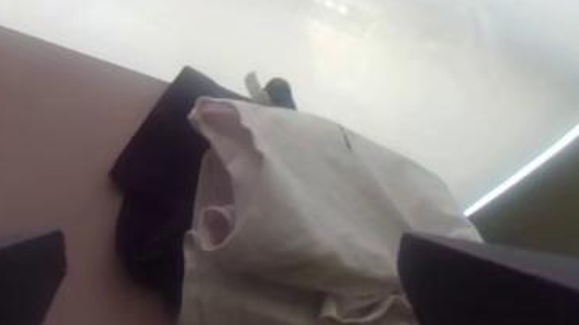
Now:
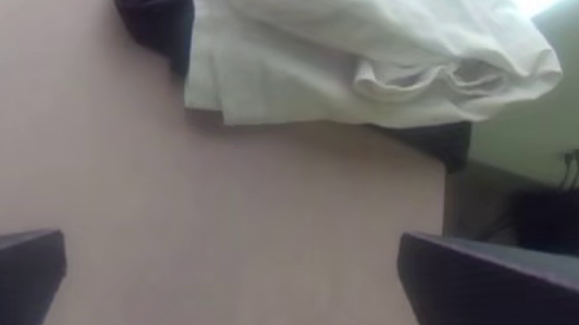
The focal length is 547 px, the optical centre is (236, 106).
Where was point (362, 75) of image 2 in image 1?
[326, 311]
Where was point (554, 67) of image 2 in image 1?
hidden
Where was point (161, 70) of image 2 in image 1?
[156, 306]
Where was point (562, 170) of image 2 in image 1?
hidden
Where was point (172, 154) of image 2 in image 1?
out of view
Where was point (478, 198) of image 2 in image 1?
out of view
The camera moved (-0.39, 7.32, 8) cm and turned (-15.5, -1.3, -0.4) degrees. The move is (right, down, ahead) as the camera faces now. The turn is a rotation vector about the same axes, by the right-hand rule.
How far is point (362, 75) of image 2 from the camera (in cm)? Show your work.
Match in image 1: (326, 311)
Lens distortion: too large to triangulate
Depth ≈ 37.9 cm
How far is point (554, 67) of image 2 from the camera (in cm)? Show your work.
Match in image 1: hidden, so can't triangulate
Depth ≈ 39.6 cm
